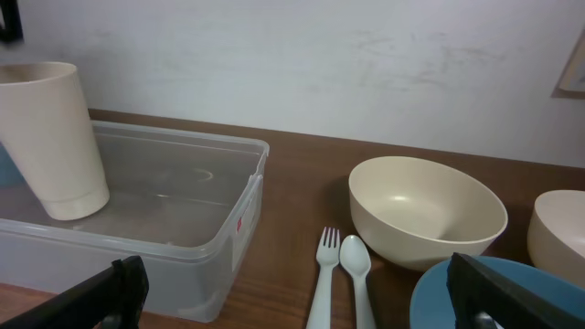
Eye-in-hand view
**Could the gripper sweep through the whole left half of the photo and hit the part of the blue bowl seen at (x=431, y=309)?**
no

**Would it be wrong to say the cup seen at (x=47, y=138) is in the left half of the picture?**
no

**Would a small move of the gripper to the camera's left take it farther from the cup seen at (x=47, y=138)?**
no

